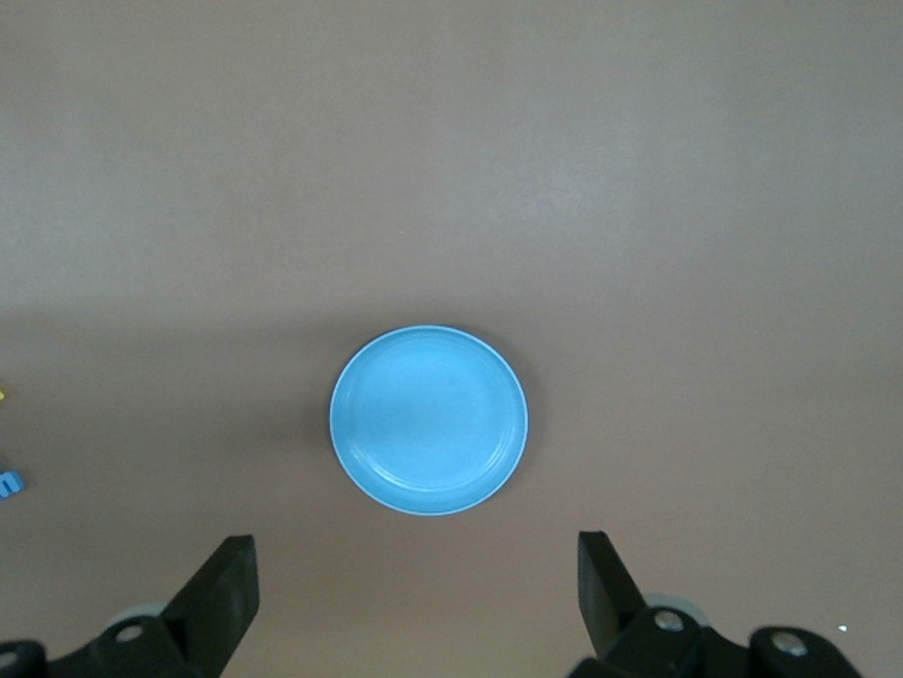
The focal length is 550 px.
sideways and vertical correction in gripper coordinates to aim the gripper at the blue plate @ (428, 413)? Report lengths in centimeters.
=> left: 1.3 / down: 6.0
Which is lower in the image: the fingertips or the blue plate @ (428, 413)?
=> the fingertips
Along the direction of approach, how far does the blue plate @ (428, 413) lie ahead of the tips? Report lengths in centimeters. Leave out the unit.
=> 39.3
